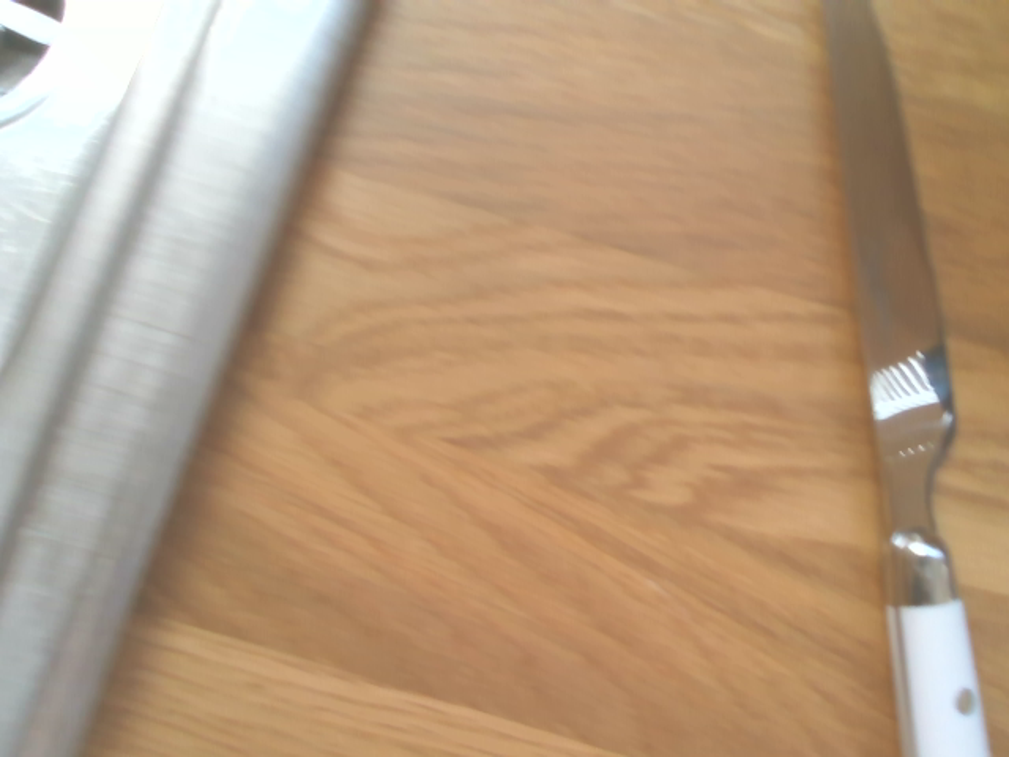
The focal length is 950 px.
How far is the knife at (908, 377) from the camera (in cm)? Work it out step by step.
Actual size ≈ 1.7 cm
Edge pixels: (869, 382), (949, 373)
Size in the image = sqrt((949 - 869)^2 + (382 - 373)^2) = 81 px
Depth = focal length * actual size / size in the image = 950 * 1.7 / 81 = 19.9 cm
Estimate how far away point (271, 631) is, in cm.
20.8
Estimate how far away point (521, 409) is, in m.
0.210
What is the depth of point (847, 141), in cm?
21.0
